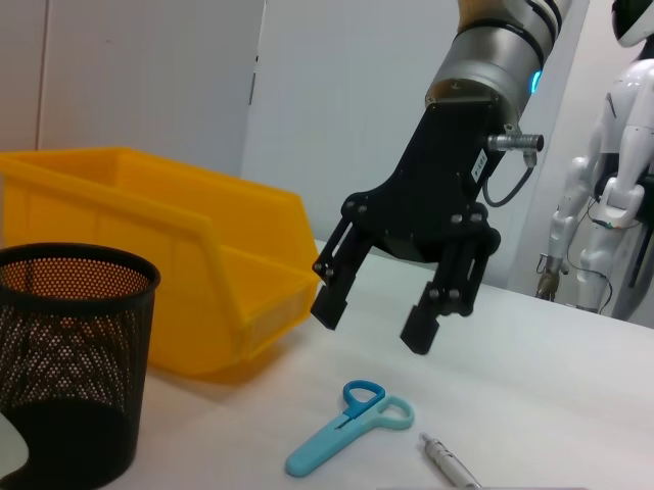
Seen from the camera, of pixel column 571, row 154 and pixel column 295, row 152 the further one is pixel column 571, row 154.
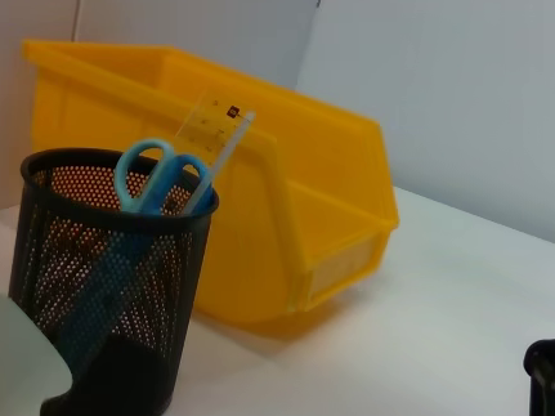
Seen from the camera, of pixel column 479, row 187 and pixel column 36, row 313 the further one is pixel column 479, row 187.
